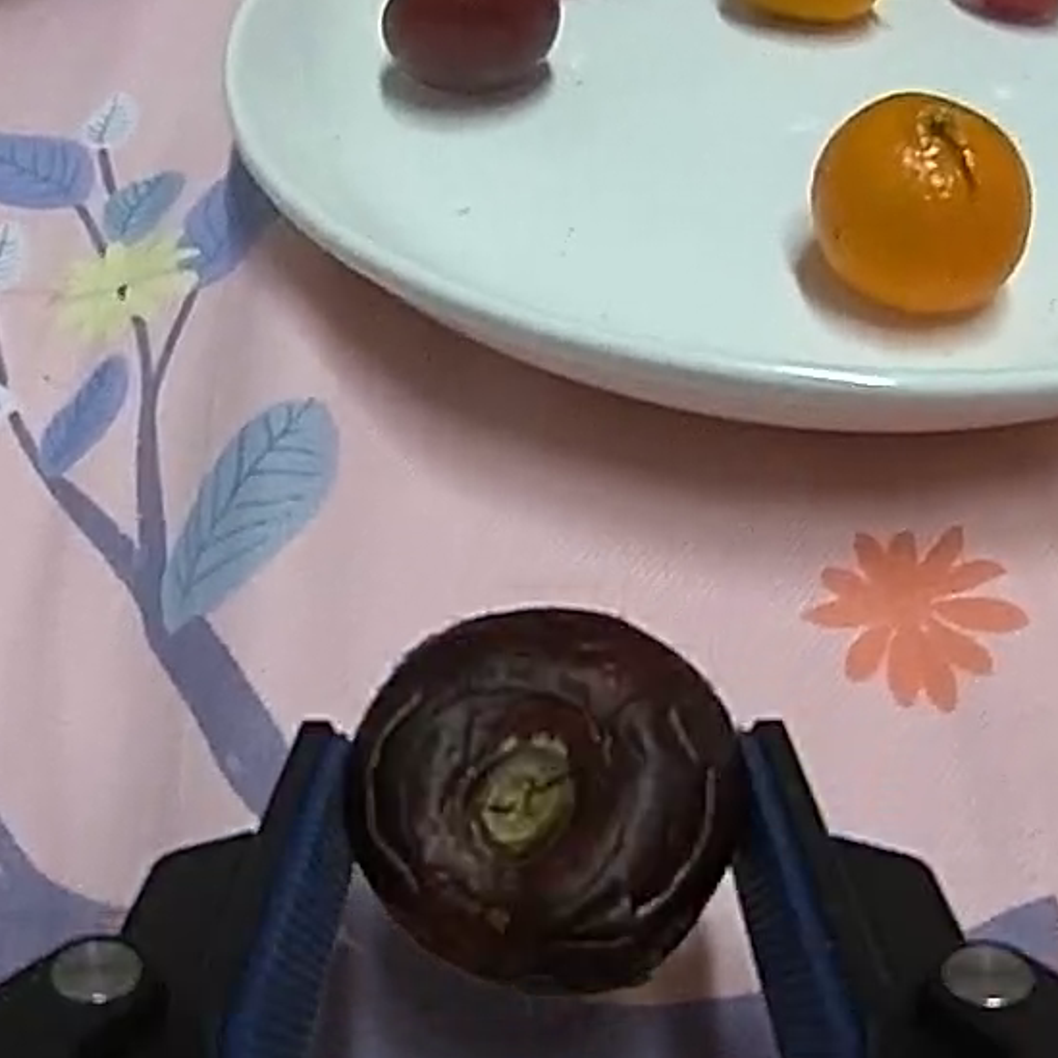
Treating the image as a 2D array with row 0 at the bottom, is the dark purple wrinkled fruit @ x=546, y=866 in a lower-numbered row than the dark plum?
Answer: yes
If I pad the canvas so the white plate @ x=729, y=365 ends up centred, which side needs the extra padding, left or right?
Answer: right
